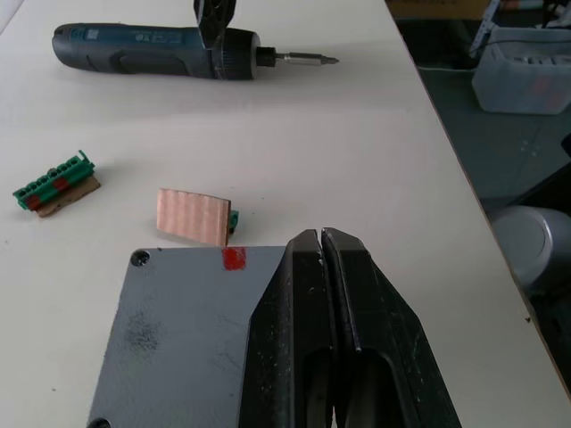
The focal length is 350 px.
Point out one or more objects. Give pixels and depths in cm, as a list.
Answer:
- grey lid (179, 339): 12.4 cm

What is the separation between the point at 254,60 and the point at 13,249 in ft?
0.712

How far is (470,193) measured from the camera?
239 mm

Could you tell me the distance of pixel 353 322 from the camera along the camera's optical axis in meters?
0.060

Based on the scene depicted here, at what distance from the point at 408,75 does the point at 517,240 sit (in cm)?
18.6

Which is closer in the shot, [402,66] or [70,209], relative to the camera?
[70,209]

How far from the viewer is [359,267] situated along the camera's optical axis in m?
0.071

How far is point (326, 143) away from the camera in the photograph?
263mm

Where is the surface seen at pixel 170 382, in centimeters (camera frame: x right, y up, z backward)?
(-3.9, -5.7, -11.7)

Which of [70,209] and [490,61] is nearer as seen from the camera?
[70,209]

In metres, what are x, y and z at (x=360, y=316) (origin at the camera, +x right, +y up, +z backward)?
(0.013, -0.018, -0.061)

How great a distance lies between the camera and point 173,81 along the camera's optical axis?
12.00 inches

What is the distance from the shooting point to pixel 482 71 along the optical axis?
4.167 feet

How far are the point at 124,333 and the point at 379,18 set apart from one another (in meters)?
0.375

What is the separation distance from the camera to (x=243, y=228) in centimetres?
22.0

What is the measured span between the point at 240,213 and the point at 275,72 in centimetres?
15.2

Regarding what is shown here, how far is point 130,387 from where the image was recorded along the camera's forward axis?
116 millimetres

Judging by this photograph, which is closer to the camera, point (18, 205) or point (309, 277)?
point (309, 277)
